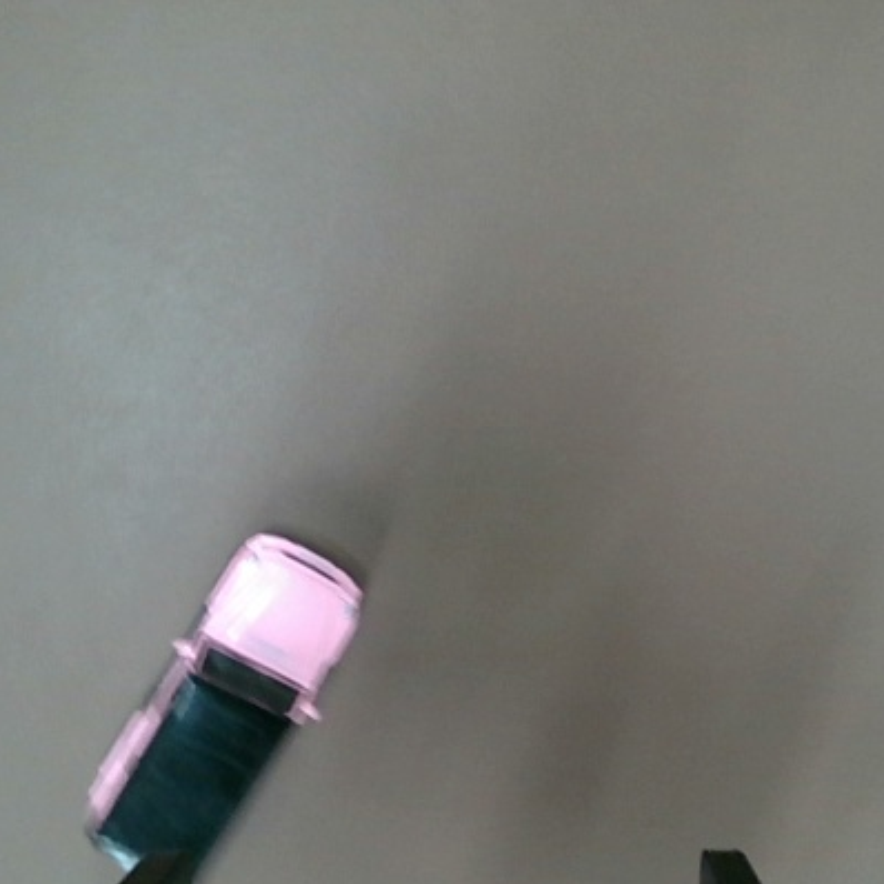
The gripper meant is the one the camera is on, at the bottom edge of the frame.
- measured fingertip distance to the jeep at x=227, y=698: 15.4 centimeters
